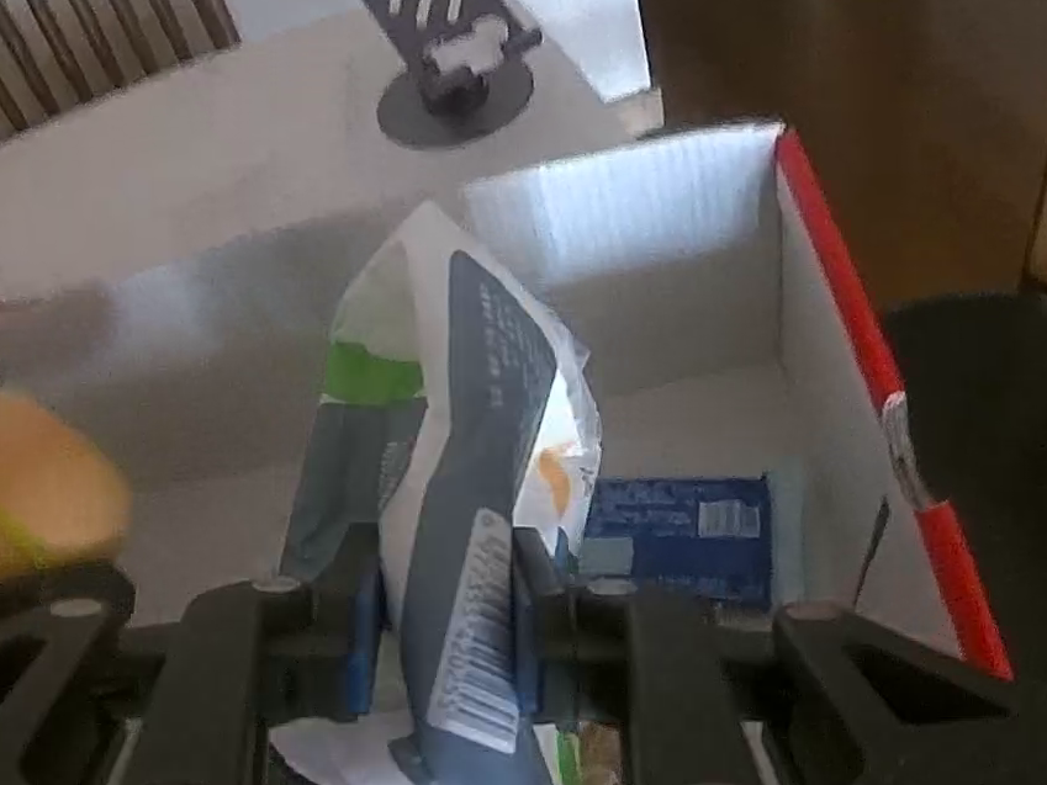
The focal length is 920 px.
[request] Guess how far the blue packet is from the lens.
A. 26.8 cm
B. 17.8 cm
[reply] A
